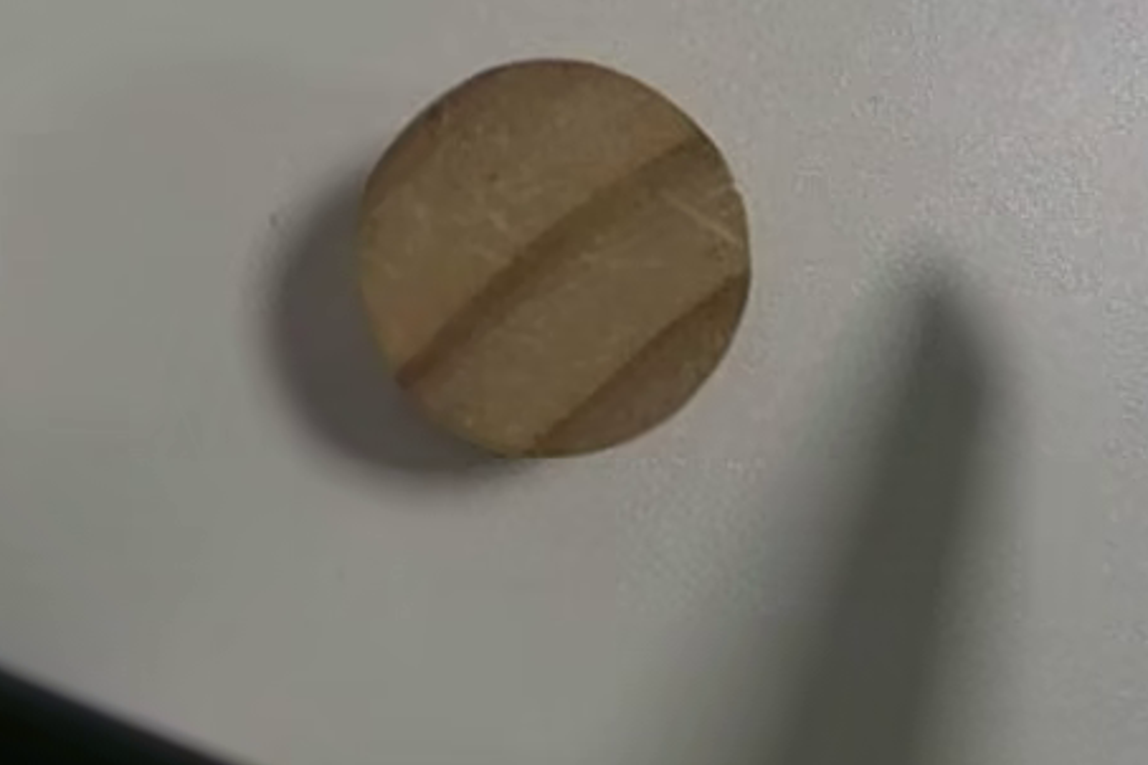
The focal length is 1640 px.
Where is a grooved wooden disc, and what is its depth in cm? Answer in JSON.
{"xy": [556, 257], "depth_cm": 12.9}
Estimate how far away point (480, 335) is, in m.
0.129
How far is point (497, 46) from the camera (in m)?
0.154
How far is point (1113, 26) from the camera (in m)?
0.154
